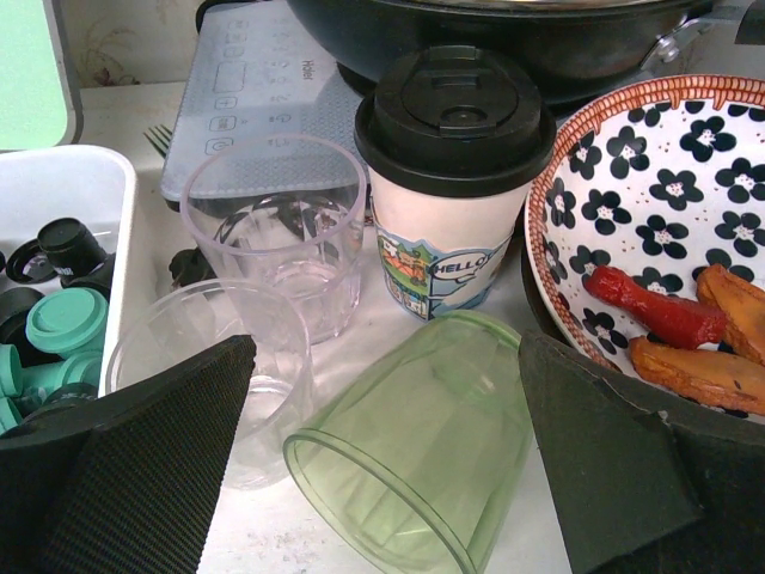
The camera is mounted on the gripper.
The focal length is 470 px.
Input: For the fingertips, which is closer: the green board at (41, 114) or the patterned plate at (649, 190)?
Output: the patterned plate
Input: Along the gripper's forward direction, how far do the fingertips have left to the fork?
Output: about 254 mm
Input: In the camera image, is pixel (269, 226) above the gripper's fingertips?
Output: yes
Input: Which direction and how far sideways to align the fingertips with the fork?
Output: 176 mm left
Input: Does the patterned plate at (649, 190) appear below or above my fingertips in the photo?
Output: above
